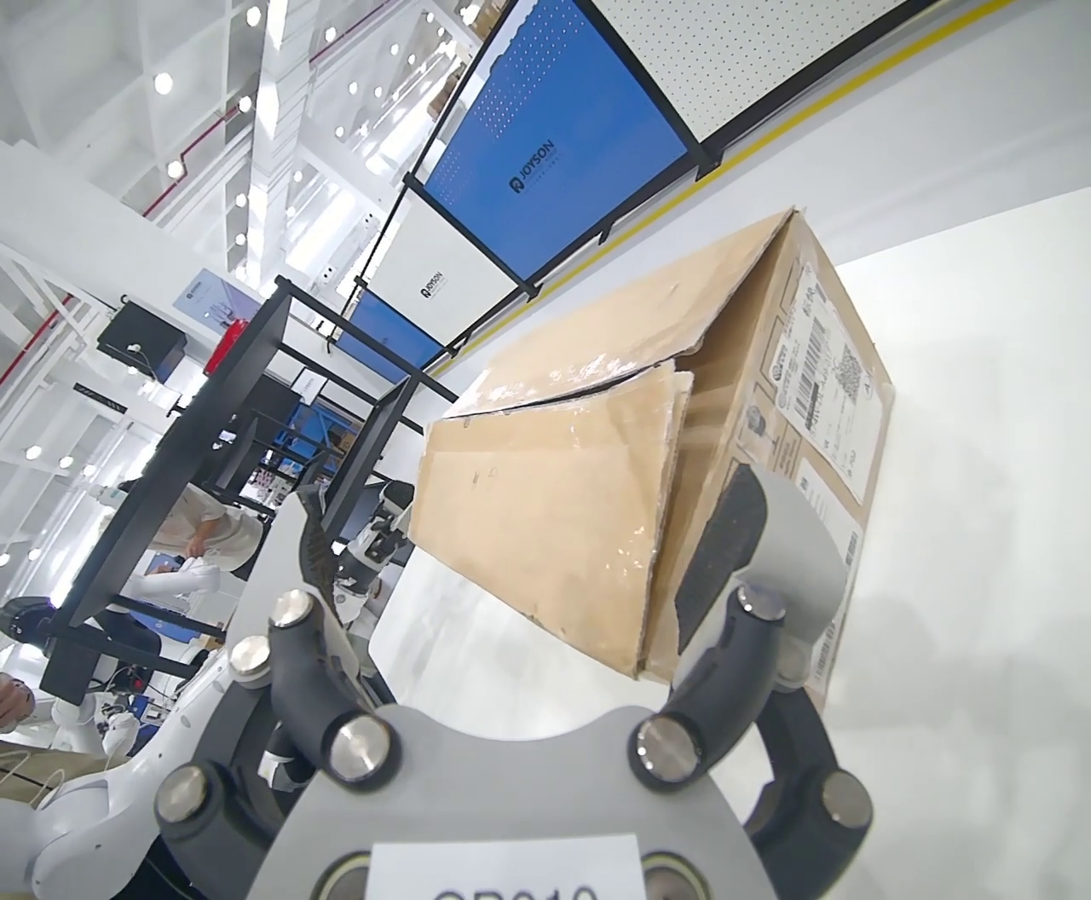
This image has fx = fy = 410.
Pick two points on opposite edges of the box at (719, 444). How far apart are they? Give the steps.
Real span ≈ 31.6 cm
Edge pixels: (461, 573), (882, 364)
Span in pixels = √((882 - 461)² + (573 - 364)²) = 470 px
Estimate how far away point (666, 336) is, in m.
0.197
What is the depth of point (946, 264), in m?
0.284
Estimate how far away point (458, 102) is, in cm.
207.0
